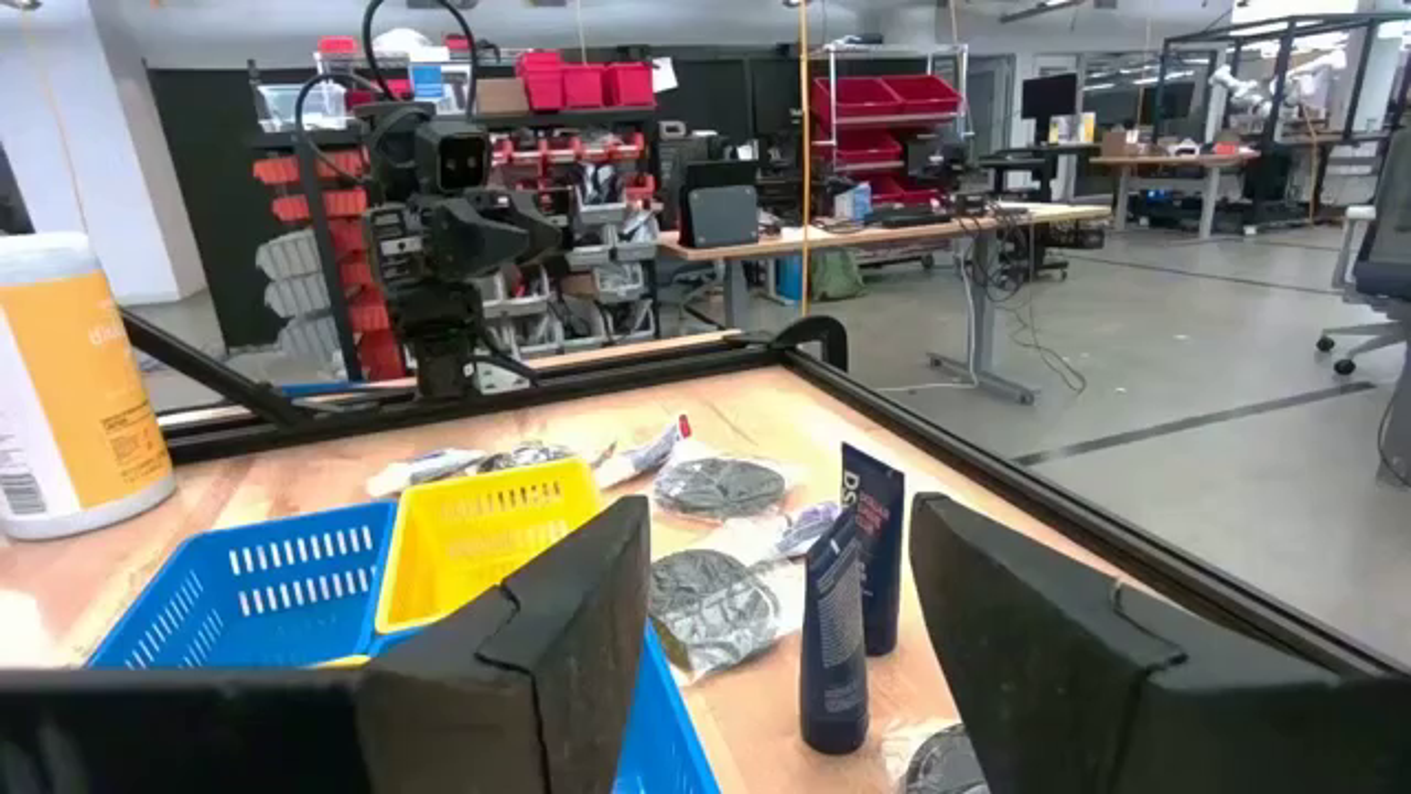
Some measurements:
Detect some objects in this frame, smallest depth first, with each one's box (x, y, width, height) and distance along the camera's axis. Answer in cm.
blue plastic basket: [370, 626, 351, 168], 26.7 cm
dark blue tube: [800, 509, 69, 245], 29.0 cm
dark blue tube: [840, 443, 66, 212], 32.4 cm
blue plastic basket: [88, 501, 309, 167], 41.2 cm
yellow plastic basket: [375, 459, 225, 176], 44.0 cm
white orange canister: [0, 234, 174, 306], 51.6 cm
red storage bin: [516, 51, 48, 61], 210.9 cm
red storage bin: [562, 64, 42, 44], 214.9 cm
red storage bin: [604, 62, 53, 46], 219.8 cm
computer monitor: [1021, 73, 57, 51], 481.2 cm
red storage bin: [811, 77, 93, 47], 487.8 cm
red storage bin: [836, 130, 66, 35], 494.0 cm
red storage bin: [882, 75, 79, 40], 501.4 cm

